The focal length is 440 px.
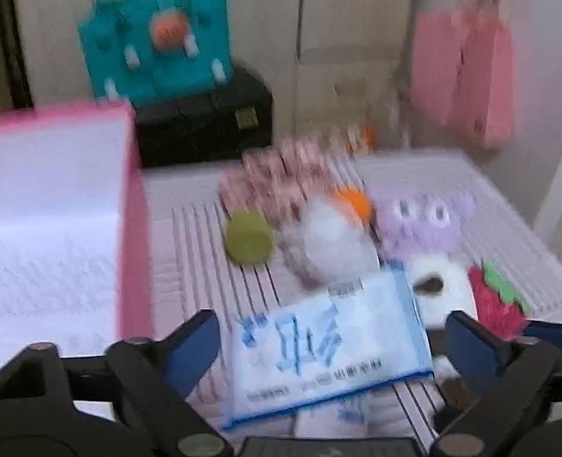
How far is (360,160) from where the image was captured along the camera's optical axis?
0.493m

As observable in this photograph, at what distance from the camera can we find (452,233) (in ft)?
1.155

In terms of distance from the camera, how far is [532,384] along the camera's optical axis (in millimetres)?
72

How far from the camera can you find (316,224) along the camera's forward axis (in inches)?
12.48

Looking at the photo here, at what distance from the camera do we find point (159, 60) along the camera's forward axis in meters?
0.813

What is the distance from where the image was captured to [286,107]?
1216mm

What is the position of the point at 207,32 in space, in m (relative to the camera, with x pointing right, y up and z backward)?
(-0.153, 0.388, -0.814)

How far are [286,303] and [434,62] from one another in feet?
2.857

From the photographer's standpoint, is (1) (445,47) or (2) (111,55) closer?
(2) (111,55)

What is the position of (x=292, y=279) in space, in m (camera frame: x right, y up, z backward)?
(0.009, -0.040, -0.350)

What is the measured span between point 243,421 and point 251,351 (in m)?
0.045

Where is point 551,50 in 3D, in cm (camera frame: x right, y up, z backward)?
(52.4, 35.1, -70.0)

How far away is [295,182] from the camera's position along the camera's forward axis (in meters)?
0.393

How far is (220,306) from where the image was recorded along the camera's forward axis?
327 mm

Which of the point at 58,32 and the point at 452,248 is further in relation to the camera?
the point at 58,32

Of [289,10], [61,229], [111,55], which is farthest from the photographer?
[289,10]

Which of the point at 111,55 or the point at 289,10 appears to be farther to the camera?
the point at 289,10

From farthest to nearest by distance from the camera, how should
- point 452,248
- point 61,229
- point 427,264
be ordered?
point 61,229, point 452,248, point 427,264

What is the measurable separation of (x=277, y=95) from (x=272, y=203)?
2.870 feet

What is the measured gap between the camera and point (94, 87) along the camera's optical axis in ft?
2.624

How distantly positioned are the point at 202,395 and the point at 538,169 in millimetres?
836

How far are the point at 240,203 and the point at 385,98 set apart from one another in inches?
40.20

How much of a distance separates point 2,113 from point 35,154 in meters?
0.955
